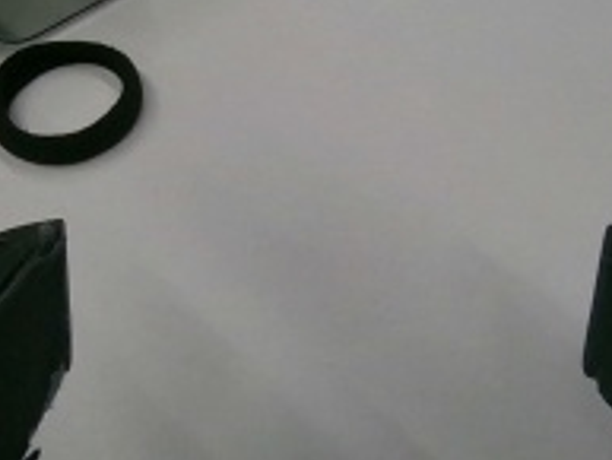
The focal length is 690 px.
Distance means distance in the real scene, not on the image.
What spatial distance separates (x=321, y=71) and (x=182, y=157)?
0.051 m

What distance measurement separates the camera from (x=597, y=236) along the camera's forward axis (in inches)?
6.48

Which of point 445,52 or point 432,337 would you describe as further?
point 445,52

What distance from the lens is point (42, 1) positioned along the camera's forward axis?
206 mm

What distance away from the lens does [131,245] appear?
0.163 metres

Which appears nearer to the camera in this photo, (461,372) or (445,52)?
(461,372)

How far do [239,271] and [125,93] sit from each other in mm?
66

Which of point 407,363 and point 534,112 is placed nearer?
point 407,363

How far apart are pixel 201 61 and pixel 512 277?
0.109 m

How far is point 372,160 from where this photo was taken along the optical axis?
0.179 metres

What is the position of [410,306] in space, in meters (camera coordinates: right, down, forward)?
(0.022, 0.016, 0.153)

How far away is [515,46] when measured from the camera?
0.686 feet

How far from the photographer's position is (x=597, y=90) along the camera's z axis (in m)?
0.196

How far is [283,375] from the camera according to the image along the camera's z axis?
142 millimetres

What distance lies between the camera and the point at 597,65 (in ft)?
0.666

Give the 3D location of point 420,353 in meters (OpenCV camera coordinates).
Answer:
(0.023, 0.025, 0.146)

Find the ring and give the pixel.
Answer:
(65,99)
